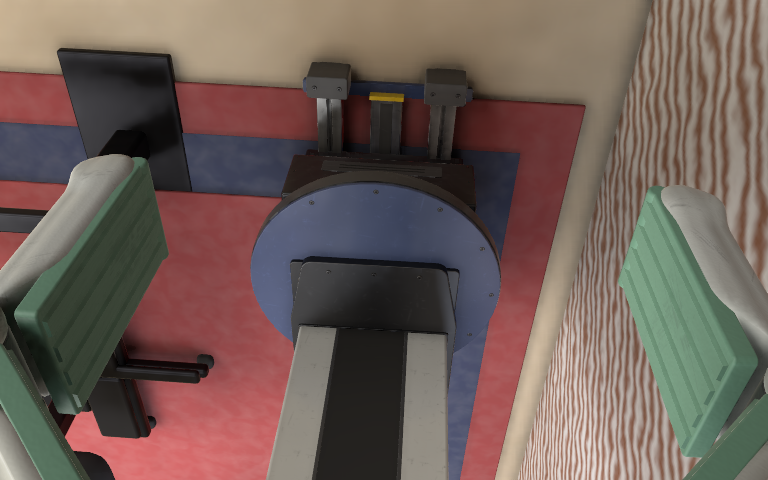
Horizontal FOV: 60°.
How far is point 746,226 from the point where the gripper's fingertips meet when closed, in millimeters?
696

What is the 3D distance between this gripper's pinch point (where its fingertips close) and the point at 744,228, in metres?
0.70

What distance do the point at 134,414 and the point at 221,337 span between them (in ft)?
1.16

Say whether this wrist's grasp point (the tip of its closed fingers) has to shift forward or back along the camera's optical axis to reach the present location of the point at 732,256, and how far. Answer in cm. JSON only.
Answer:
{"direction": "back", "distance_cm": 2.6}

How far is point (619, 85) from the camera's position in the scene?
45.17 inches

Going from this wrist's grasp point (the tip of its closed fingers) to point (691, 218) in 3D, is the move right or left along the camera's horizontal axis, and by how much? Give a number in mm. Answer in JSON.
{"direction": "right", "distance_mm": 52}

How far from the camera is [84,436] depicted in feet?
6.15

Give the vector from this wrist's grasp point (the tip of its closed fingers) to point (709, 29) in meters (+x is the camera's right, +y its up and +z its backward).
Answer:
(0.408, 0.260, -0.700)

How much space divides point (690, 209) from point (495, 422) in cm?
170.5

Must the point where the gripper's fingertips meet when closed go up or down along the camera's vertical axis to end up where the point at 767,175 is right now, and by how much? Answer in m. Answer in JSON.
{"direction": "up", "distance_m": 0.061}

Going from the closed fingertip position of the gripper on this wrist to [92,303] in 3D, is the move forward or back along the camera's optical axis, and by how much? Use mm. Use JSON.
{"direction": "back", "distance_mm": 25}

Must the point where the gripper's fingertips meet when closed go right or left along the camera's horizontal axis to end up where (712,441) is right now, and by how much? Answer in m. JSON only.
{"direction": "right", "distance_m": 0.050}

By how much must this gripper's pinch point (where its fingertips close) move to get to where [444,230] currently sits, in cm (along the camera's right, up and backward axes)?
(9.5, 1.1, -92.9)

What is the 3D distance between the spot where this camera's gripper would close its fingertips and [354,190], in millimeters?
896

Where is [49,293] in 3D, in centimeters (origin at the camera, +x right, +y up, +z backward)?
(-5.0, -0.8, -10.0)

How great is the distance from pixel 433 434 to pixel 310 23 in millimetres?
698

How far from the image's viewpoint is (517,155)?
122.8cm

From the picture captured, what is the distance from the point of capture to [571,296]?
142.7cm

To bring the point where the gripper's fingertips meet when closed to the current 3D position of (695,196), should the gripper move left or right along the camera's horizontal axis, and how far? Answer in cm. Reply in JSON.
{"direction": "right", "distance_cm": 5.5}

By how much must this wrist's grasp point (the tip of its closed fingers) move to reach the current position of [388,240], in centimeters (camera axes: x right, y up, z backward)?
(0.6, -0.5, -95.0)
